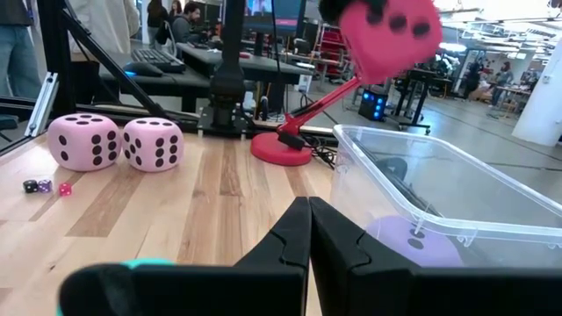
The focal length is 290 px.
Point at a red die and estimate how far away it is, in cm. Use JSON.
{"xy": [65, 188], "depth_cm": 41.2}
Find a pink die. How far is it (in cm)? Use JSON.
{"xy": [153, 137], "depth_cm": 48.4}
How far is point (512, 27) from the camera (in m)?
5.048
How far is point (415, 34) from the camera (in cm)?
27.8
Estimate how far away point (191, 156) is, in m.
0.600
